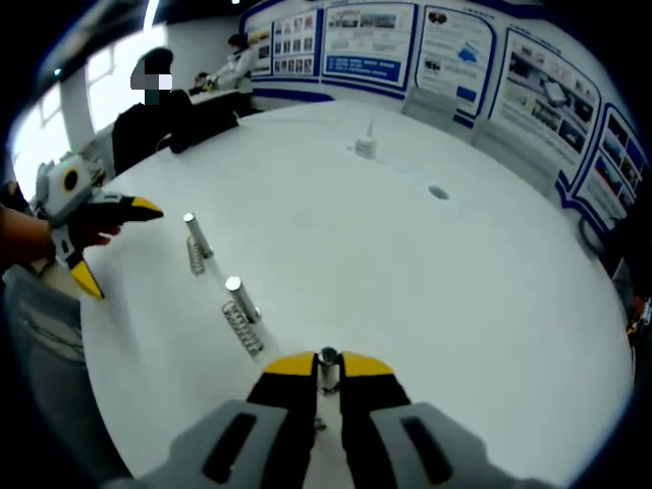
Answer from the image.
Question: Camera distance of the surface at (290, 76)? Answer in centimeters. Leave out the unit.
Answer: 235.6

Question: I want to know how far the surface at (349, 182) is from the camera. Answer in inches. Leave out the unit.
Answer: 13.1

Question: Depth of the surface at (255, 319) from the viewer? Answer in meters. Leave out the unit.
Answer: 0.174

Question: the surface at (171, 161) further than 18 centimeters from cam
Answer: yes

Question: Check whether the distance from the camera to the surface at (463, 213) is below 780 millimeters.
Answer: yes

